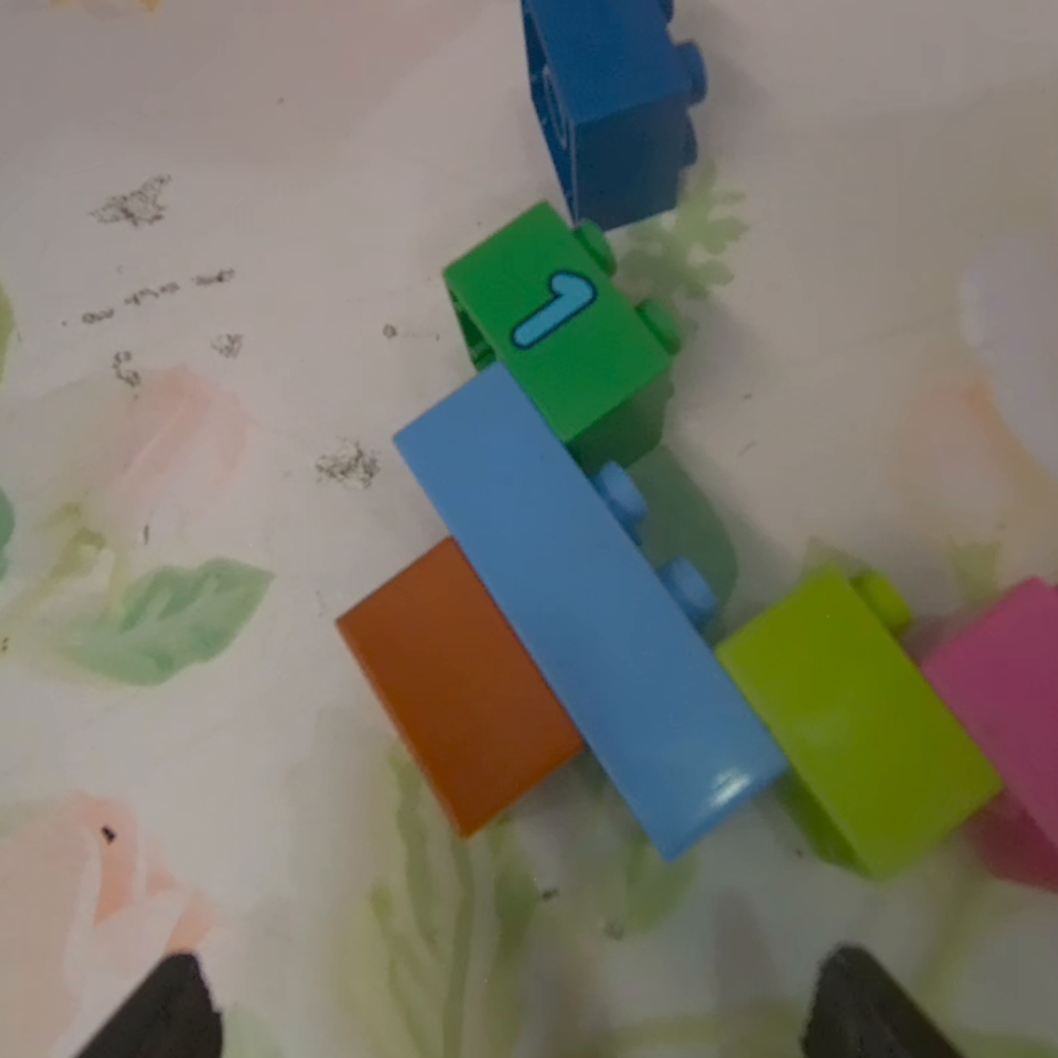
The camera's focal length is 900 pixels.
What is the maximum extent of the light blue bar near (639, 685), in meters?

0.062 meters

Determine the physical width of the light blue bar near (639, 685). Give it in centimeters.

1.9 centimeters

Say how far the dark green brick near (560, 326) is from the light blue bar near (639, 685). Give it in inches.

1.9 inches

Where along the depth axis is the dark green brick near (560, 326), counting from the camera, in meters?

0.130 meters

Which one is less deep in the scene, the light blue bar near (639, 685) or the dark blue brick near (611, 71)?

The light blue bar

